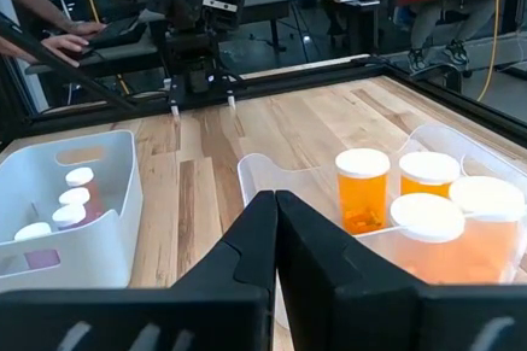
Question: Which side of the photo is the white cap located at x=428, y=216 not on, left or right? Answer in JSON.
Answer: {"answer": "left"}

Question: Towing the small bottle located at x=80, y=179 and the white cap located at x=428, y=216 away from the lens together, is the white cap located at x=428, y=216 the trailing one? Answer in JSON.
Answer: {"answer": "yes"}

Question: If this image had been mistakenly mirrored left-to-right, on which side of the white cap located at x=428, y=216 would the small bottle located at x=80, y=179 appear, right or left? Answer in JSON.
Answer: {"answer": "right"}

